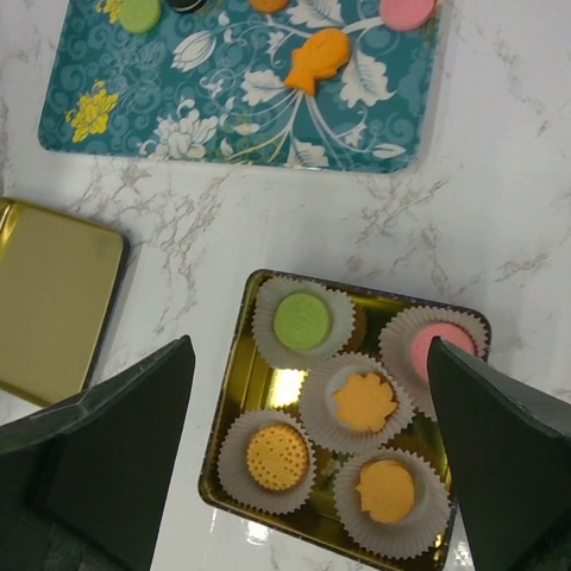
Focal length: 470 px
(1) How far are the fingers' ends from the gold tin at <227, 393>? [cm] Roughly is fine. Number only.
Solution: 20
